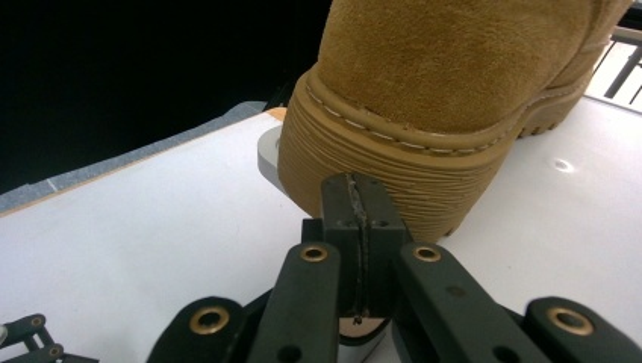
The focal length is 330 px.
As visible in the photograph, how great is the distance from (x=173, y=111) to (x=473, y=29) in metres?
1.236

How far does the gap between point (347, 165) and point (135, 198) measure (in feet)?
1.114

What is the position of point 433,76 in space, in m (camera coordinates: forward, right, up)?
(0.106, 0.037, 0.034)

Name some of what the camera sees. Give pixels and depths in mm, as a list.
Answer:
- boot (455,74): 105 mm
- white platform (560,227): 148 mm

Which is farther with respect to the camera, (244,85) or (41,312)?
(244,85)

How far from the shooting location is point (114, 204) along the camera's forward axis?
1.192 feet

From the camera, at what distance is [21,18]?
0.710 meters

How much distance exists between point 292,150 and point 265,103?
145.7 centimetres

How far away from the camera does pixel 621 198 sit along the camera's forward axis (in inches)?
6.55

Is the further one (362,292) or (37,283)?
(37,283)

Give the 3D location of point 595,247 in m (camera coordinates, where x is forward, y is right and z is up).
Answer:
(0.140, 0.118, -0.028)

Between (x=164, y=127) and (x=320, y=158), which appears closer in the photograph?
(x=320, y=158)

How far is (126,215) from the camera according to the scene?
0.352 m

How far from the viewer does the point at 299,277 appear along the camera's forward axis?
0.212ft

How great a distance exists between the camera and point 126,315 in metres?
0.269

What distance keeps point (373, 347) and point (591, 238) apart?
0.163 m

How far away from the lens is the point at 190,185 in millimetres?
396

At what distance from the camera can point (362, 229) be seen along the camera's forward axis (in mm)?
82
